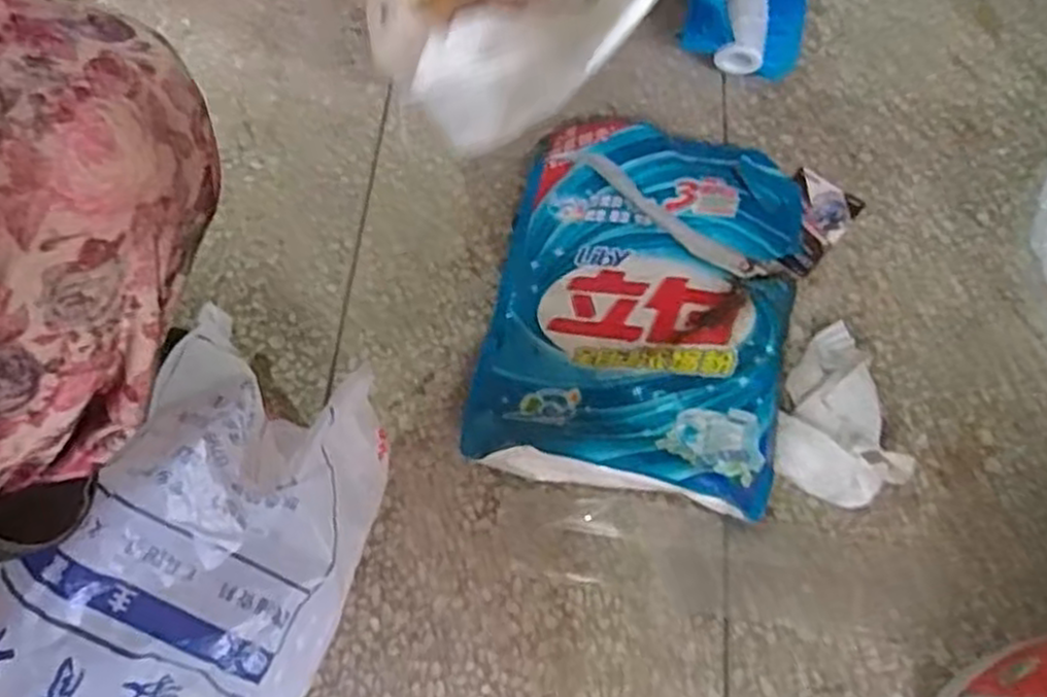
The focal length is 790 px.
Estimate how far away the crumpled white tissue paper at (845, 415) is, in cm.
54.8
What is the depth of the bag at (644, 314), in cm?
58.2
